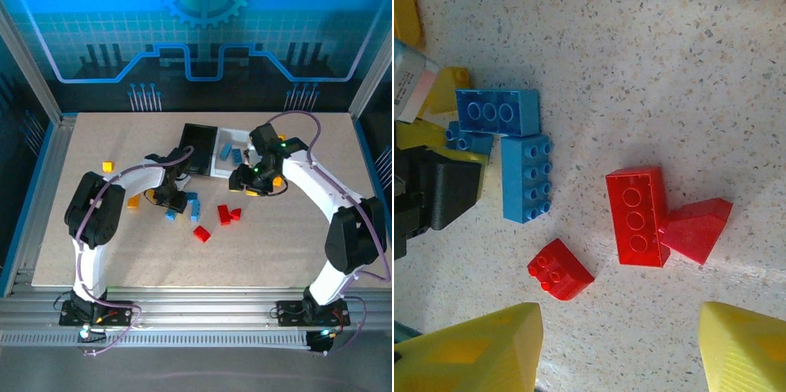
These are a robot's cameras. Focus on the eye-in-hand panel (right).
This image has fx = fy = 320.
end effector to the long red brick at <635, 216> axial ... 11.3 cm
the small blue brick at <469, 140> from gripper fingertips ... 21.6 cm
fingertips to the small red brick at <560, 269> ... 17.0 cm
end effector lateral offset to the long red brick at <635, 216> ... right by 1.2 cm
